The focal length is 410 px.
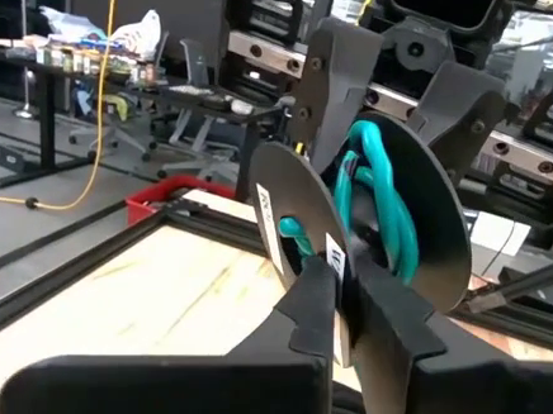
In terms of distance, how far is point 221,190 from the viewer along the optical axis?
2.67 metres

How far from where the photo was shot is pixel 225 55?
20.7cm

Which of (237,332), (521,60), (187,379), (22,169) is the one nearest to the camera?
(187,379)

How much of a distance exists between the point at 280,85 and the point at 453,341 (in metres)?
0.17

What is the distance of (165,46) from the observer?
3.34m

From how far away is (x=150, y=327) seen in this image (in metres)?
0.47

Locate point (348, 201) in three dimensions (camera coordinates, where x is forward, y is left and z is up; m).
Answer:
(0.116, -0.020, 0.001)

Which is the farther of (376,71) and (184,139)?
(184,139)

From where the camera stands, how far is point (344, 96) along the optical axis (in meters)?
0.15

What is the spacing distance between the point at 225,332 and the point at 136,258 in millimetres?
192

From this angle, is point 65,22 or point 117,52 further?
point 65,22

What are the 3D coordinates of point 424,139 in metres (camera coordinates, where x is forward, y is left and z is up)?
(0.146, -0.054, 0.024)

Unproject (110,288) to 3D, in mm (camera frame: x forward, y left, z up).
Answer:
(526, 208, -102)

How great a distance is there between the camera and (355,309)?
0.286ft

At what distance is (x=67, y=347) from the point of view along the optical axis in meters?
0.42

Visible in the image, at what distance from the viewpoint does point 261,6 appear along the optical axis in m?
0.19

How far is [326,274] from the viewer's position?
0.298 feet

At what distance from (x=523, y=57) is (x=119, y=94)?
3.22m

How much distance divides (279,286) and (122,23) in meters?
3.51

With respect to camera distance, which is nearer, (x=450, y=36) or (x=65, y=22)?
(x=450, y=36)

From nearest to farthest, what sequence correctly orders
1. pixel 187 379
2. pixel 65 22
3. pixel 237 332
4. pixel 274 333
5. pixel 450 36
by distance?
pixel 187 379 → pixel 274 333 → pixel 450 36 → pixel 237 332 → pixel 65 22

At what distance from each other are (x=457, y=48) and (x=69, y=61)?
7.538 ft

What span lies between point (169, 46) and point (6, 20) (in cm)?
181.7
